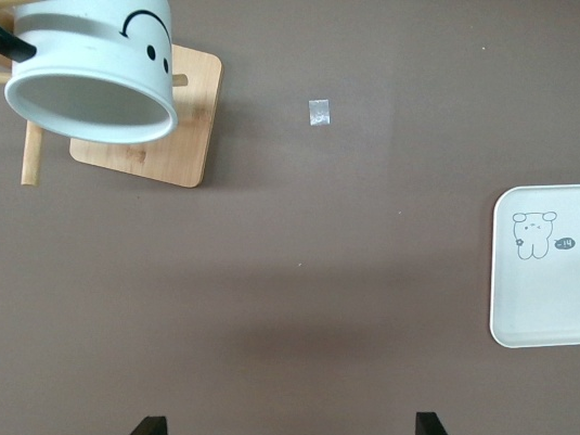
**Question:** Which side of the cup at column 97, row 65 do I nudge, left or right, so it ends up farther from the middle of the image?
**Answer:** right

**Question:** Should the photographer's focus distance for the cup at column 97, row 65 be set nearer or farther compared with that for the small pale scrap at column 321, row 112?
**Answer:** nearer

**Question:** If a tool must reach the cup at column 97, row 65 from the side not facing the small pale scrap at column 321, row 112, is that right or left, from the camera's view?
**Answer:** left

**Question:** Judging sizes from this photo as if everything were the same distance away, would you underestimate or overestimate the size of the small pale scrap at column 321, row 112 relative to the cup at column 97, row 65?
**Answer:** underestimate

